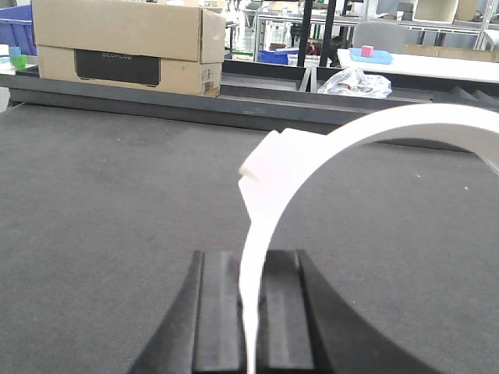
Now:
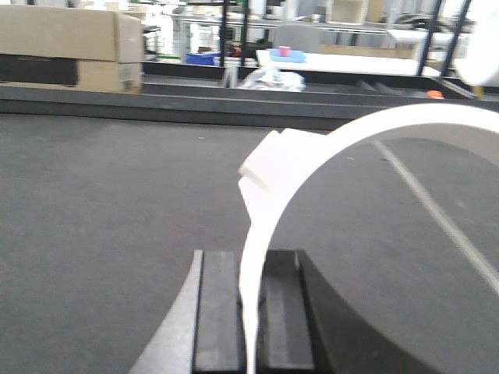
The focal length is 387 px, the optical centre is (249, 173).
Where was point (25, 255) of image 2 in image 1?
[100, 282]
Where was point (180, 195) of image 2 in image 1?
hidden
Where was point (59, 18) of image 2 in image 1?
[144, 14]
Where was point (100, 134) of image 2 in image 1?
[179, 139]
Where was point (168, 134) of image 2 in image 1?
[248, 142]
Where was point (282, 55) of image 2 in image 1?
[364, 55]
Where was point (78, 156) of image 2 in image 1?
[156, 163]
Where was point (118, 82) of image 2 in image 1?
[199, 84]
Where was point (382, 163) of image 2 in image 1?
out of view
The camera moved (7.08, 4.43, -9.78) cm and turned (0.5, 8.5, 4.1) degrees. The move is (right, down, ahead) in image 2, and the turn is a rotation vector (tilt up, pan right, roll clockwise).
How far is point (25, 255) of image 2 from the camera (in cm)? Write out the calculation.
In image 1: (100, 282)
Lens distortion: small
Corrected for the turn = (100, 282) rotated by (-0.5, -8.5, -4.1) degrees = (38, 307)
Shift in y = 307 − 255 = 52 px
Pixels from centre = 307 − 173 = 134 px
Depth = (focal length × move down − pixels from centre × move ahead) / shift = (387 × 4.43 − 134 × (-9.78)) / 52 = (1714.41 − (-1310.52)) / 52 = 3024.93 / 52 = 58.2 cm
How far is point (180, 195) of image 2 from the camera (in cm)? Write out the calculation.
In image 1: hidden, so can't triangulate
Depth ≈ 75.7 cm
